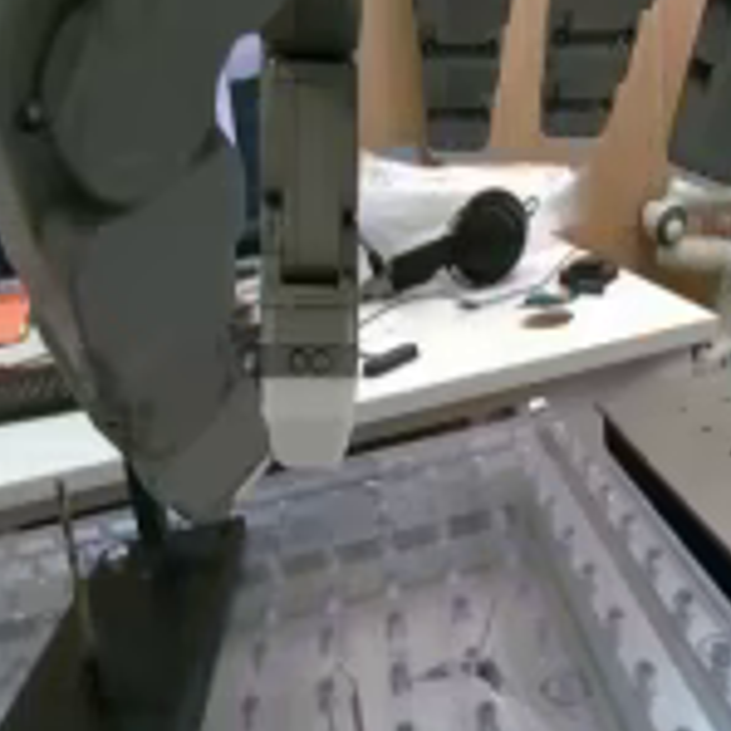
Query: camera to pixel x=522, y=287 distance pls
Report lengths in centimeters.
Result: about 90.4 cm
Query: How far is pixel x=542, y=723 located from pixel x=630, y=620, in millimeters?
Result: about 48 mm
